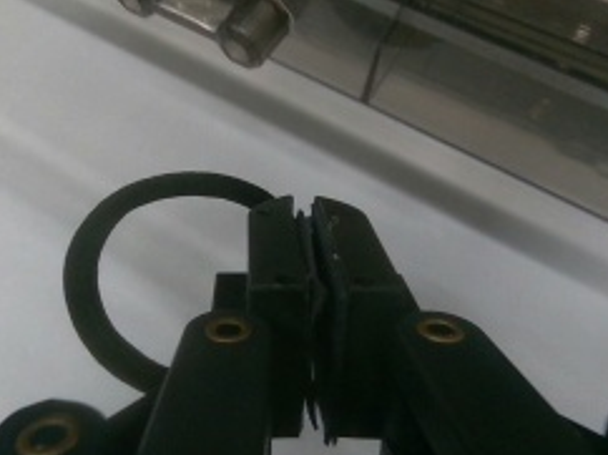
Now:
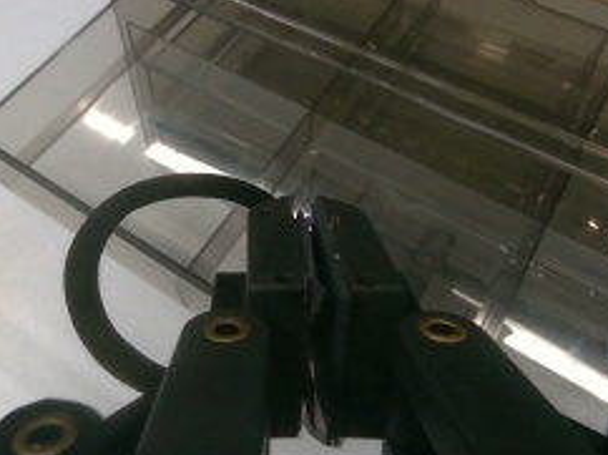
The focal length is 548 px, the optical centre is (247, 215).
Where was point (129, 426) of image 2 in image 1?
on the gripper
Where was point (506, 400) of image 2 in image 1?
on the gripper
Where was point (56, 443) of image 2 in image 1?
on the gripper
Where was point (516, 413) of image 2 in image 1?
on the gripper
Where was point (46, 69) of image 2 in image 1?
out of view
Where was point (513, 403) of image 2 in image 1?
on the gripper
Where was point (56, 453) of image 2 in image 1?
on the gripper
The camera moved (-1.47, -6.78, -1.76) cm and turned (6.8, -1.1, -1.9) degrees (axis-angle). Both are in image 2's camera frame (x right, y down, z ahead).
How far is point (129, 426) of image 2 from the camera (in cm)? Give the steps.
Same point in image 1: it moves with the camera, so can't triangulate
Depth ≈ 6.5 cm
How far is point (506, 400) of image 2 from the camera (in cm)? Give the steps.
Same point in image 1: it moves with the camera, so can't triangulate
Depth ≈ 5.8 cm
